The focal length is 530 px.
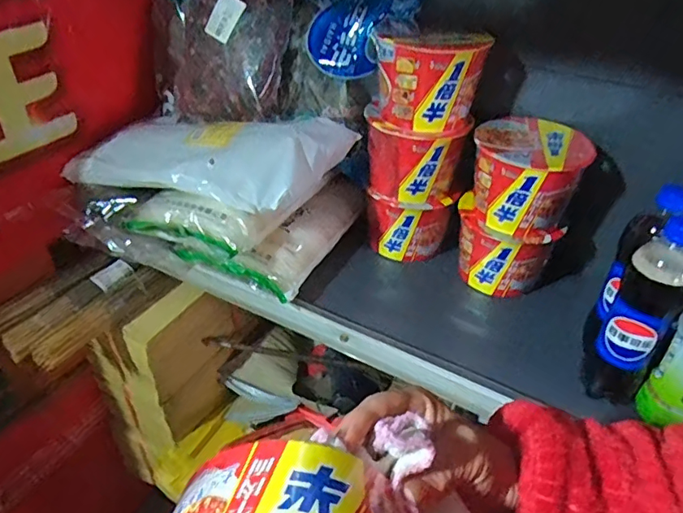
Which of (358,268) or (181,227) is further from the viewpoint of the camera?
(358,268)

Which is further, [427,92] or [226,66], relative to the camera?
[226,66]

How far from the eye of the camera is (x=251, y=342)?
0.977 metres

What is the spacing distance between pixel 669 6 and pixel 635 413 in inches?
16.62

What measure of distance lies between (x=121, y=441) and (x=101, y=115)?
642 mm

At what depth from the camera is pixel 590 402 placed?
23.86 inches

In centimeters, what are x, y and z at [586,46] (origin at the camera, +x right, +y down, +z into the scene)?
(29.7, -25.4, 64.2)

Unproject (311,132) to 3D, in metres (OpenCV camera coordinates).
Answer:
(-0.040, -0.164, 0.703)

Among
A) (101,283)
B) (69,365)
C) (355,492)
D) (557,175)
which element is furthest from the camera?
(69,365)

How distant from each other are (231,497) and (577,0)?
58.0 cm

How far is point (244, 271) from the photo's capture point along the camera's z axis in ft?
2.329

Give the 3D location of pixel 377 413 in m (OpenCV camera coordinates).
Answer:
(0.020, 0.086, 0.291)

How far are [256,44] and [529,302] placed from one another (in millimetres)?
525

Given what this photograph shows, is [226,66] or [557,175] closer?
[557,175]

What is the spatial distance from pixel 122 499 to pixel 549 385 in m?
0.920

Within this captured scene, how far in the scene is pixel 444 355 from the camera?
654 mm

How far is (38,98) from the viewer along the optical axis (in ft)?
2.488

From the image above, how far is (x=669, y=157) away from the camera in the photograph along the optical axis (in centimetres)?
83.3

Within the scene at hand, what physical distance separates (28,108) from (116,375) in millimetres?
465

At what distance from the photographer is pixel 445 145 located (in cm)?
69.5

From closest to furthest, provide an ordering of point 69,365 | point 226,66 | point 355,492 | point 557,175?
1. point 355,492
2. point 557,175
3. point 226,66
4. point 69,365

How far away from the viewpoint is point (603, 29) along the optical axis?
1.921 ft

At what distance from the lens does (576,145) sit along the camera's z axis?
2.179 ft
